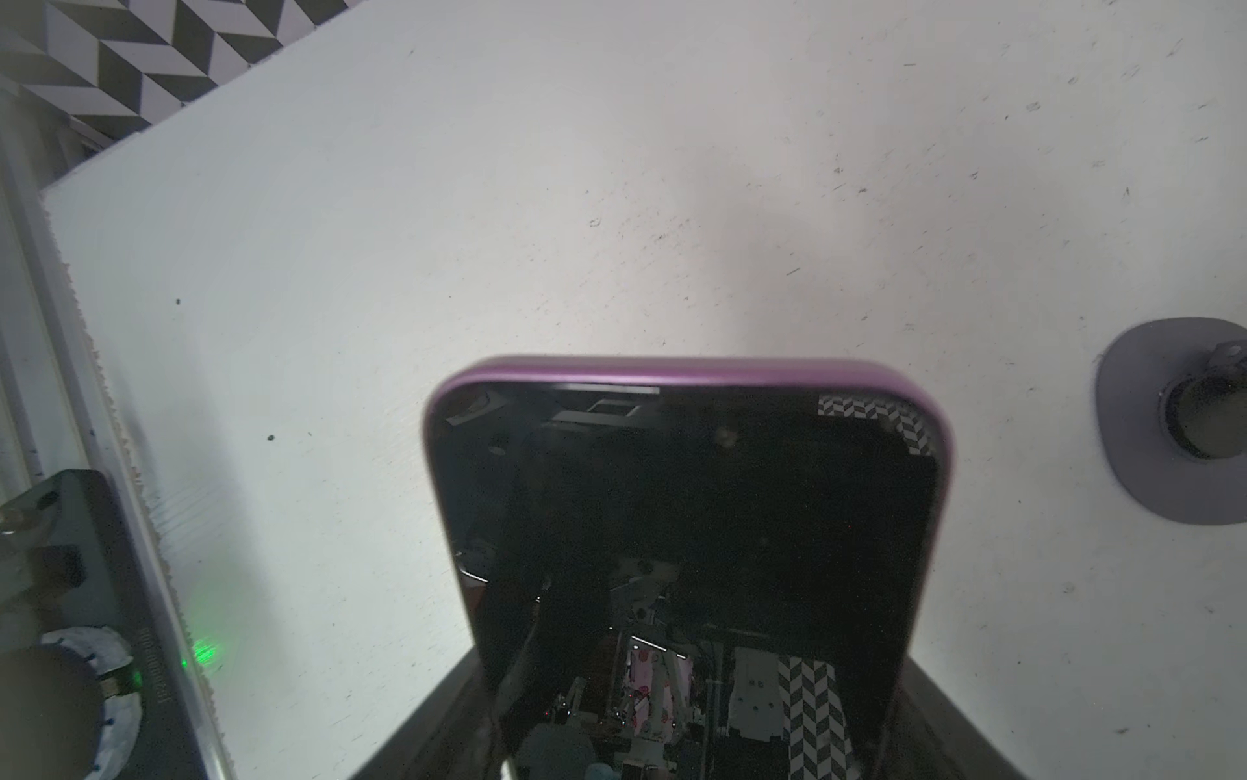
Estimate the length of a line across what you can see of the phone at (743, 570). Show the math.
Actual size ≈ 7.1 cm
Opposite edges: (455, 567), (925, 573)
Size in the image = sqrt((925 - 455)^2 + (573 - 567)^2) = 470 px
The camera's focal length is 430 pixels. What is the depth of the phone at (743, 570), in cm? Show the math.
Depth = focal length * actual size / size in the image = 430 * 7.1 / 470 = 6.5 cm
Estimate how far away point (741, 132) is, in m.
0.22
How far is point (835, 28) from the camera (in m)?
0.22
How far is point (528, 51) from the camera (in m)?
0.23
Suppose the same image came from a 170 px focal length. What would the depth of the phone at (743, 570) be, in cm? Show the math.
Depth = focal length * actual size / size in the image = 170 * 7.1 / 470 = 2.6 cm
